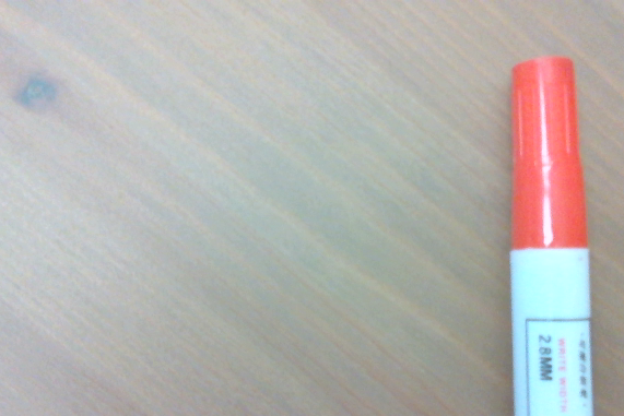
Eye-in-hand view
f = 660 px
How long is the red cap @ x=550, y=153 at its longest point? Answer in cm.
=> ~4.1 centimeters
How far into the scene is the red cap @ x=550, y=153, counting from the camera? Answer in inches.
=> ~5.6 inches
